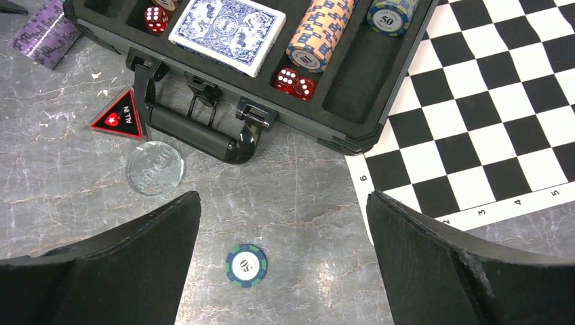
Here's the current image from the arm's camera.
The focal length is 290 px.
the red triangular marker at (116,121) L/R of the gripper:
left
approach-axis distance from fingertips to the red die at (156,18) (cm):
21.0
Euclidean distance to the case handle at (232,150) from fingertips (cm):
14.3
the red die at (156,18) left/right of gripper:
left
